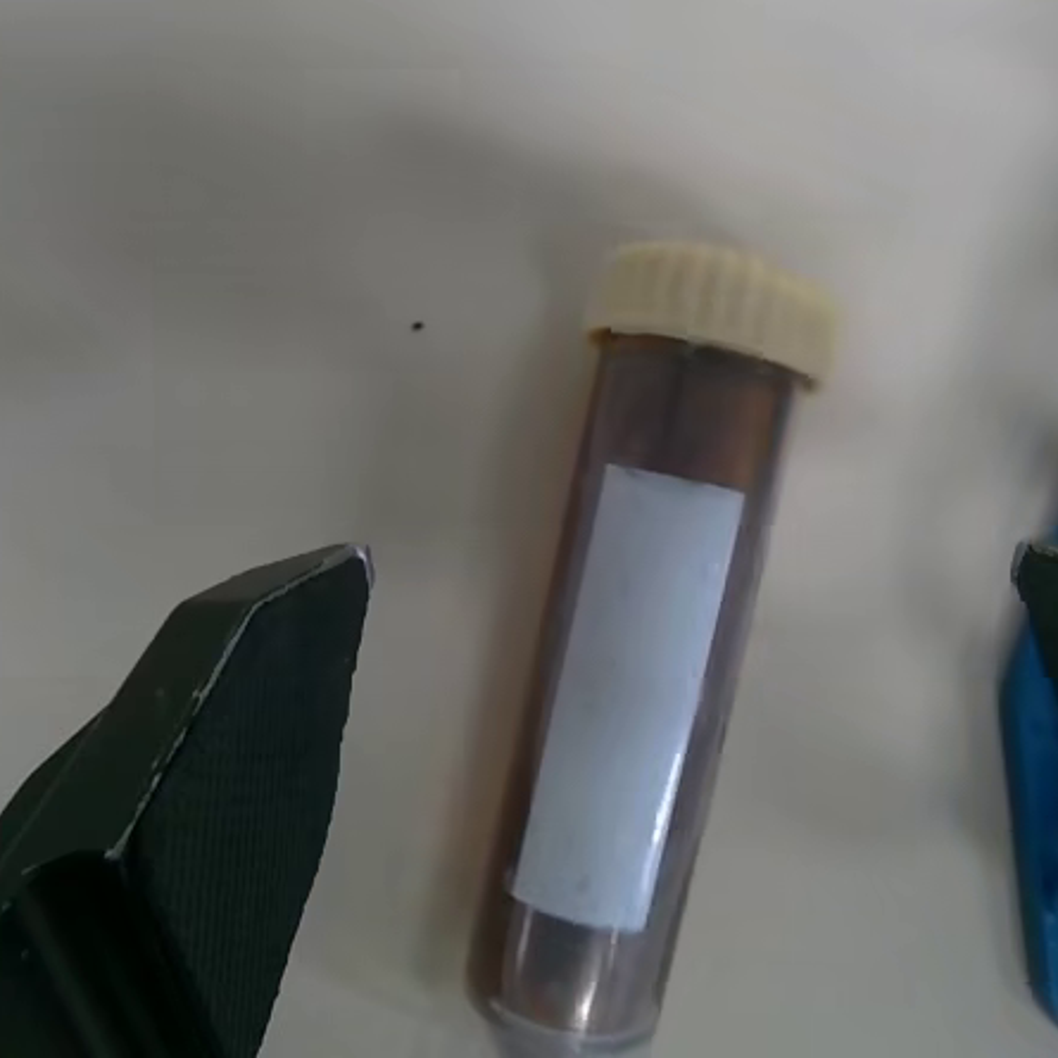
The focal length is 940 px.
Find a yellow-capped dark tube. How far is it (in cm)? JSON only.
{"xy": [709, 334], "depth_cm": 12.8}
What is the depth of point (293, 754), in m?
0.078
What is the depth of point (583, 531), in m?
0.132
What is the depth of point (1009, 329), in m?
0.164
